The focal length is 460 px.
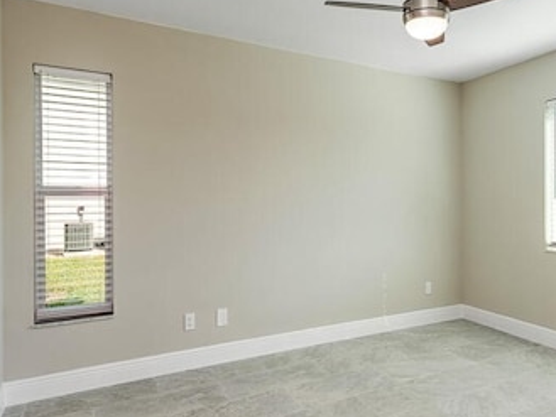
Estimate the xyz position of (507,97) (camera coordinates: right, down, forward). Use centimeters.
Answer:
(232, -113, 420)

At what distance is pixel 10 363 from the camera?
137 inches

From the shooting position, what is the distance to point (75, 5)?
350 centimetres

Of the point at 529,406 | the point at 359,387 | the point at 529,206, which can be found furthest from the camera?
the point at 529,206

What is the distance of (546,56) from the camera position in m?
3.74

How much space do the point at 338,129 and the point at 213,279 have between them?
177 centimetres

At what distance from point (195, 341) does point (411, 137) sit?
285 centimetres

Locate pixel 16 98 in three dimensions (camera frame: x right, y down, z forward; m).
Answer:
(-1.65, -0.73, 3.43)

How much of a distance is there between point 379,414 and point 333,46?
292 cm

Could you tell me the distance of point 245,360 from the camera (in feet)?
13.1

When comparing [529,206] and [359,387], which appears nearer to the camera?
[359,387]

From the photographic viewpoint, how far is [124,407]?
3.26 meters

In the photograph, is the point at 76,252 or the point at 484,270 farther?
the point at 484,270

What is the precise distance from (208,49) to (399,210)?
237 cm

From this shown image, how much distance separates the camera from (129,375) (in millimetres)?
3711

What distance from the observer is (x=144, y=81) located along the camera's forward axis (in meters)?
3.71

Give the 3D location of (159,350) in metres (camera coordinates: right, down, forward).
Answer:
(-0.84, 1.08, 3.80)

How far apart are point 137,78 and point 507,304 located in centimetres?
389

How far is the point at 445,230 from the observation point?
15.9 feet

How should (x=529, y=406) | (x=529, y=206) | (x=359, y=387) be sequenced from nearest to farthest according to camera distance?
(x=529, y=406)
(x=359, y=387)
(x=529, y=206)

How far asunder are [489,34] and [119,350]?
3.71m

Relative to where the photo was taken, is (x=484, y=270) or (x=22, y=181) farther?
(x=484, y=270)

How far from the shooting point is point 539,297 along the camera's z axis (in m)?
3.87
